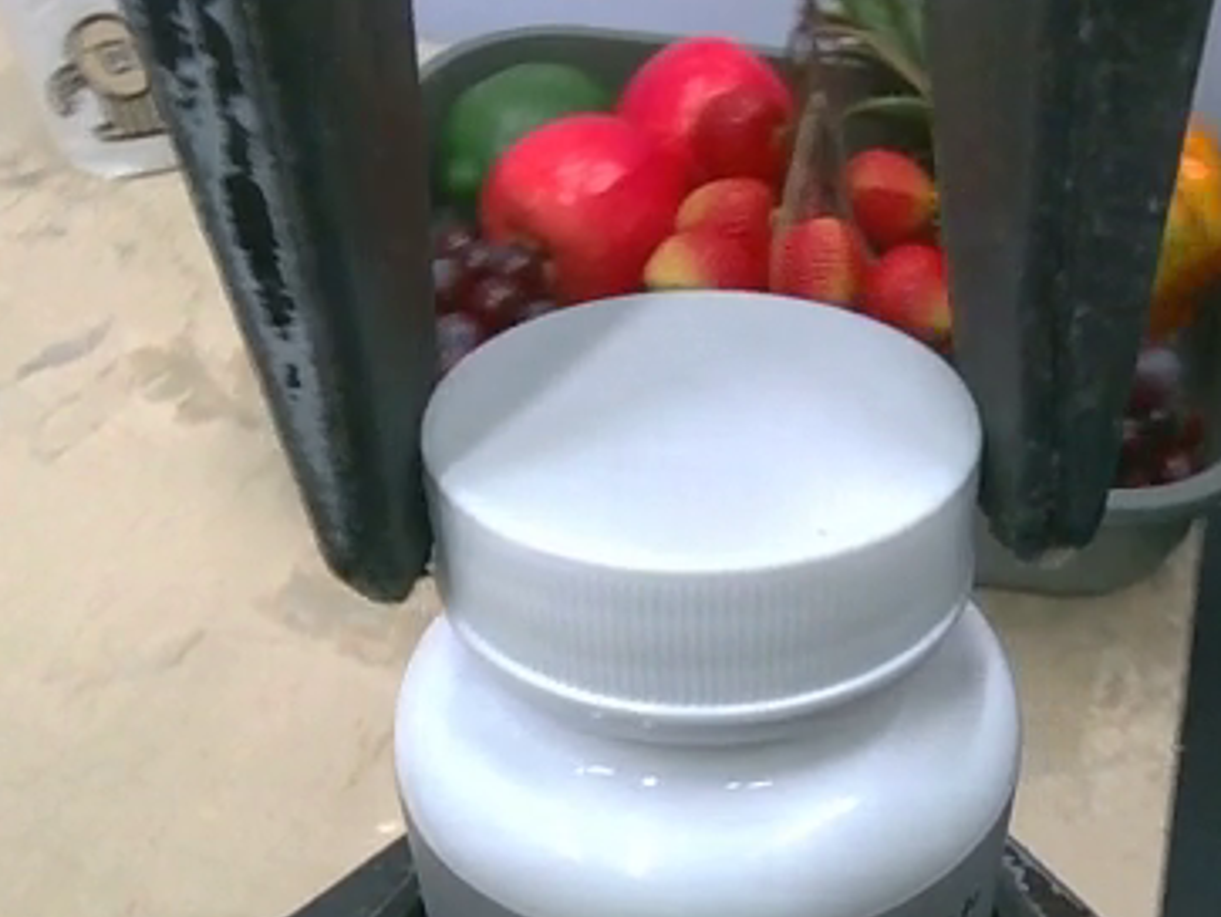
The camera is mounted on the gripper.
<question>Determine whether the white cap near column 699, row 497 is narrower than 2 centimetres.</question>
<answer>no</answer>
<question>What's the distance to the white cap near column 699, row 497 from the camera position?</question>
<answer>roughly 8 centimetres</answer>
